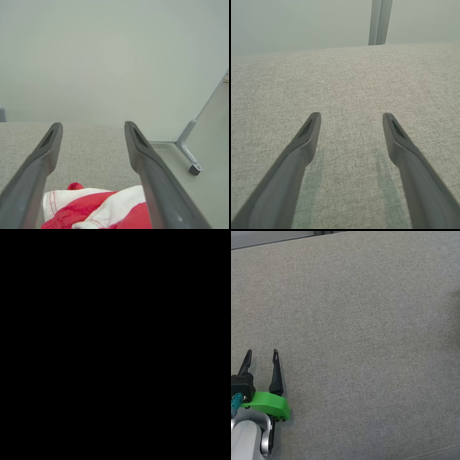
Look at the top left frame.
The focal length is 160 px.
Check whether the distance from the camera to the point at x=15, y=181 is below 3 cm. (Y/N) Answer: N.
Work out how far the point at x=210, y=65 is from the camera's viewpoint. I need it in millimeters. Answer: The point at x=210, y=65 sits about 804 mm away.
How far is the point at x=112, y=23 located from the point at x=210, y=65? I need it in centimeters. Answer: About 53.0 cm apart.
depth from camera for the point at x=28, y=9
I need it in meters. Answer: I'd say 0.421 m.
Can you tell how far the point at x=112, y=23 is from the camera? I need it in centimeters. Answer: I'd say 53.7 cm.
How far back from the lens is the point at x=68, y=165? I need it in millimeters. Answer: It's 264 mm away.
